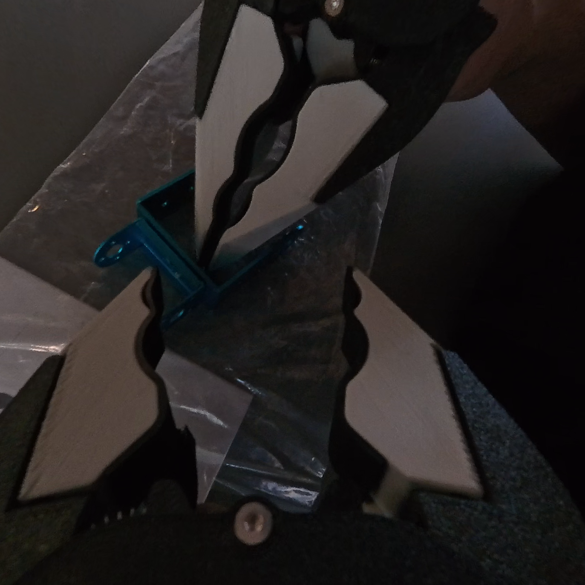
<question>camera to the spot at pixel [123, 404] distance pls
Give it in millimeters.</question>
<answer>That's 70 millimeters.</answer>
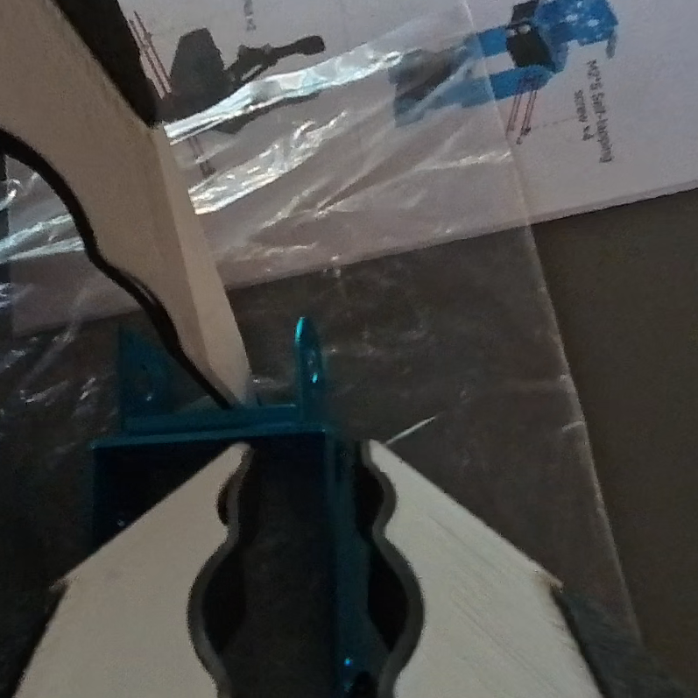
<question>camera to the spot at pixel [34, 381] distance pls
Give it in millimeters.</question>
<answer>That's 191 millimeters.</answer>
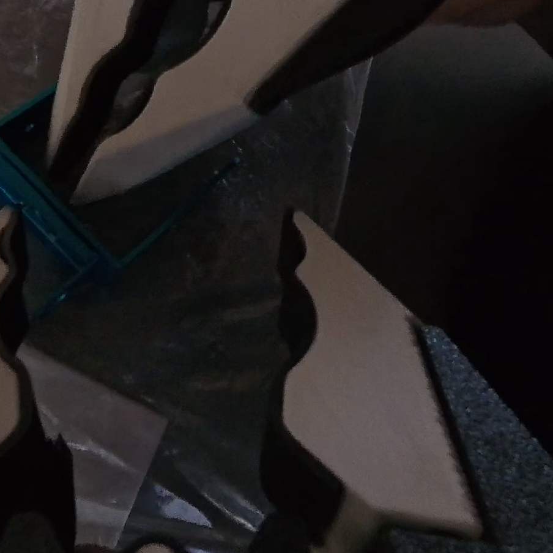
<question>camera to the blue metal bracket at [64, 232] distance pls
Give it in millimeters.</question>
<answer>That's 132 millimeters.</answer>
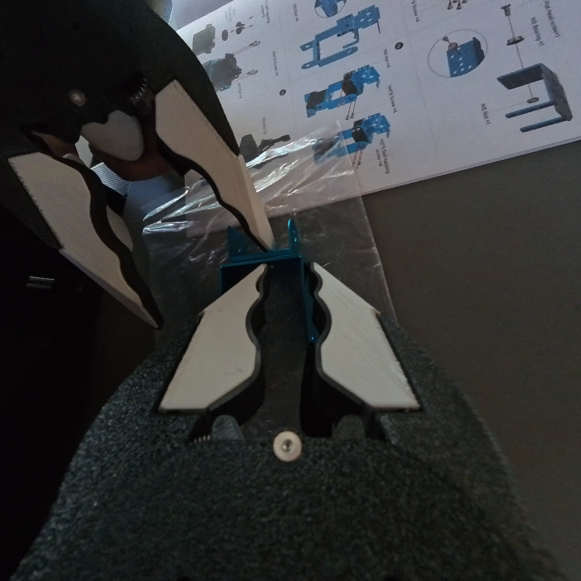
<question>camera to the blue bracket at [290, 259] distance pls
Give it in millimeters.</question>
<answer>That's 148 millimeters.</answer>
